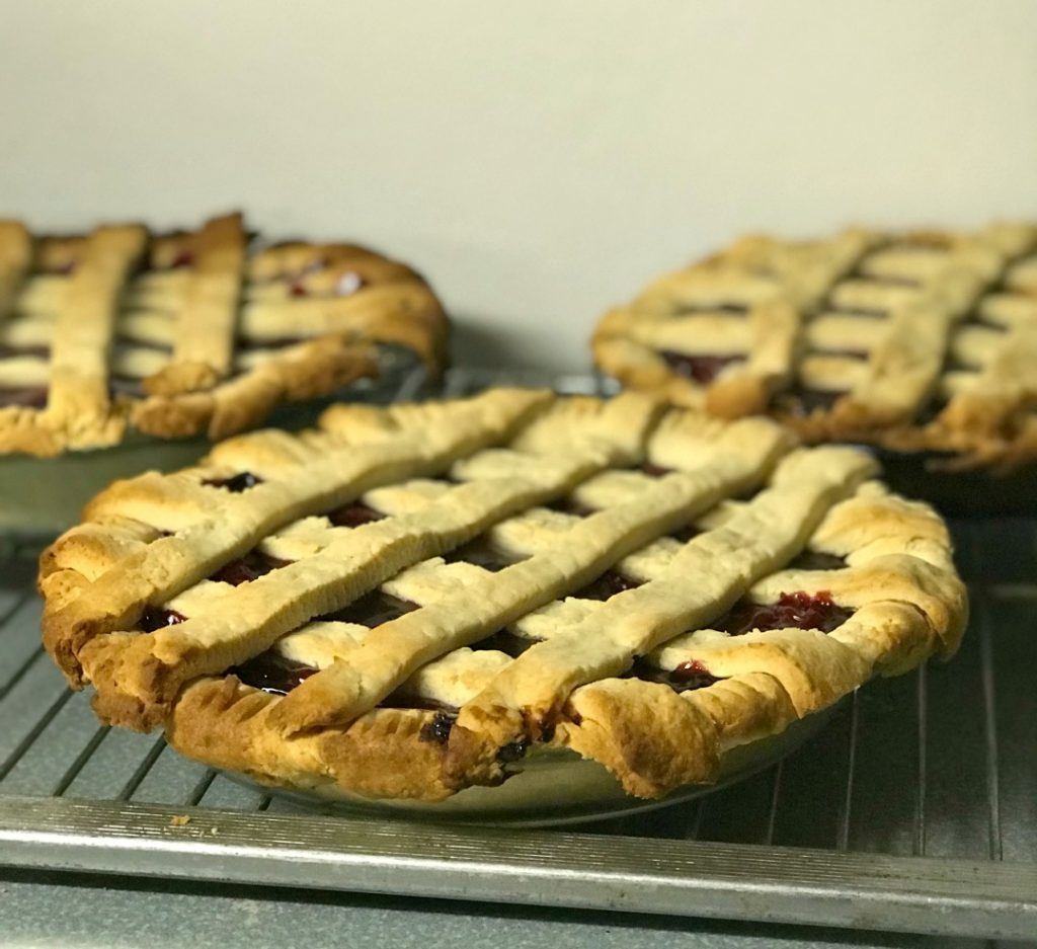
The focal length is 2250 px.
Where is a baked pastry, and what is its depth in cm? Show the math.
Pixel: (493, 595)
Endpoints: (46, 613), (954, 575)
Apparent size = √((954 - 46)² + (613 - 575)²) = 909 px
Actual size ≈ 24.5 cm
Distance = focal length · actual size / apparent size = 2250 · 24.5 / 909 = 60.6 cm
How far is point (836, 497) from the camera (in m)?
0.676
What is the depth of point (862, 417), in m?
0.720
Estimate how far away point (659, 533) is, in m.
0.653
